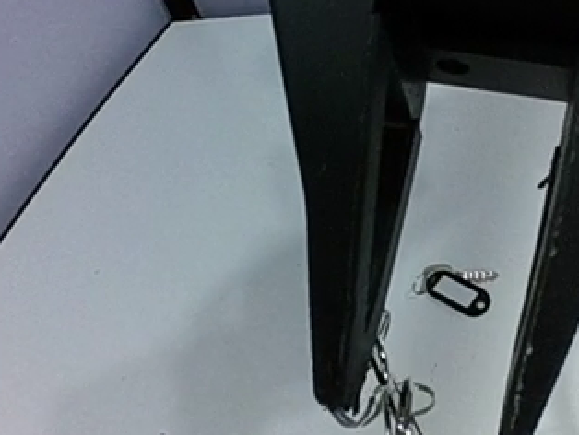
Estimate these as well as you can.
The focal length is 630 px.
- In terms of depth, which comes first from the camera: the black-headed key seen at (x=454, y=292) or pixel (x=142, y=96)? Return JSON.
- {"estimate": "black-headed key seen at (x=454, y=292)"}
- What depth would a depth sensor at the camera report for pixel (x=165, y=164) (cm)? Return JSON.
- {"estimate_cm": 64.2}
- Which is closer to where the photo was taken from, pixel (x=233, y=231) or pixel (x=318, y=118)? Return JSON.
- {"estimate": "pixel (x=318, y=118)"}
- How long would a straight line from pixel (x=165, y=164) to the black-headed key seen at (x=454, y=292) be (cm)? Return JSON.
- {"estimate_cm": 34.0}
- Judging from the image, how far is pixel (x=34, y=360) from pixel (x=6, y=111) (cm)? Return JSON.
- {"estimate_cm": 30.7}
